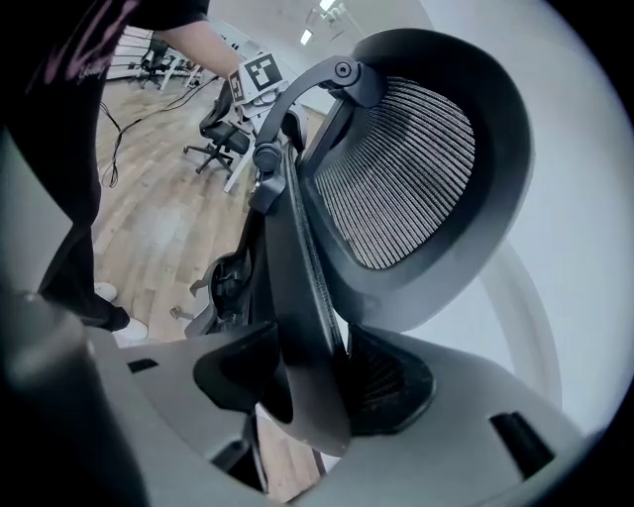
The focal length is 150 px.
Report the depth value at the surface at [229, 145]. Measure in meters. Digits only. 1.27
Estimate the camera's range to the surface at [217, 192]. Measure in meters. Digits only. 1.34
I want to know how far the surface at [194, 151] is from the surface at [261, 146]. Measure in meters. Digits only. 2.12
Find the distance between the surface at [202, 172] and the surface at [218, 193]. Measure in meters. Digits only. 0.33
